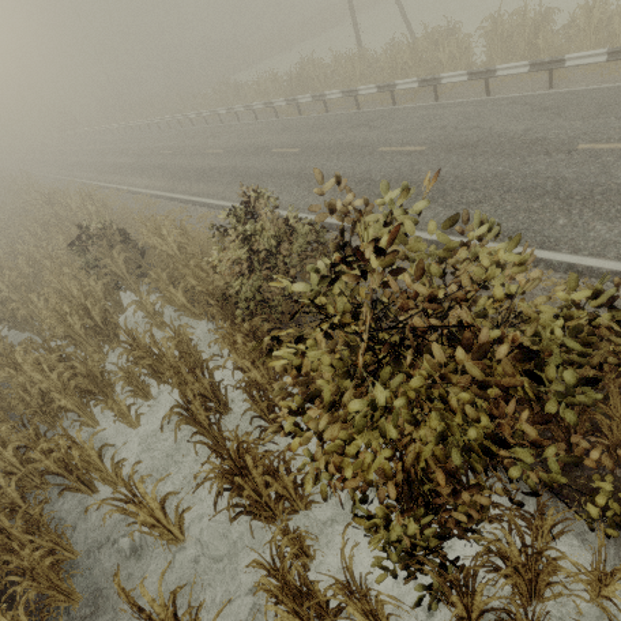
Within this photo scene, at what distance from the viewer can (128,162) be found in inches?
1116

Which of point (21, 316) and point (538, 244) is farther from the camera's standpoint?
point (21, 316)

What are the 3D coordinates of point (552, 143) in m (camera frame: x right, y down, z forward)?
(5.52, -3.73, 10.34)

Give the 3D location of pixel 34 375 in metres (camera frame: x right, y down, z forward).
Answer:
(-5.54, 1.34, 8.74)

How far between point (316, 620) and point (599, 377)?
407cm

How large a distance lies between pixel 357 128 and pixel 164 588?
51.1 ft

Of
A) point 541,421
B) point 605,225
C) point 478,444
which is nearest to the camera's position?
point 478,444

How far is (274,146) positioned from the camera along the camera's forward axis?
18.8m

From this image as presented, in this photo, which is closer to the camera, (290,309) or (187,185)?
(290,309)

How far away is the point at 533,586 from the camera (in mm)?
3875

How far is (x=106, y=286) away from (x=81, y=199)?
6506 millimetres

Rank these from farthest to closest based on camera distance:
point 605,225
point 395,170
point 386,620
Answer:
point 395,170, point 605,225, point 386,620

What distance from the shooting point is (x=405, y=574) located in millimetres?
4866

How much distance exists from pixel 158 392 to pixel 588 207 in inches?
362

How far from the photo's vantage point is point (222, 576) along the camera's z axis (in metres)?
5.58

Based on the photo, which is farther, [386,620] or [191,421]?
[191,421]

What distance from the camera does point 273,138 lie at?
20.0m

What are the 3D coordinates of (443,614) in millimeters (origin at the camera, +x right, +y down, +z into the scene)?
(1449, 3329, 4406)

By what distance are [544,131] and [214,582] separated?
39.0 ft

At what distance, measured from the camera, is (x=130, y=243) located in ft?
46.6

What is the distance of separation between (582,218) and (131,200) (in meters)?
19.7

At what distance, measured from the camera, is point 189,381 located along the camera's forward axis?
26.2ft

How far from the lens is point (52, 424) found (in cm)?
935
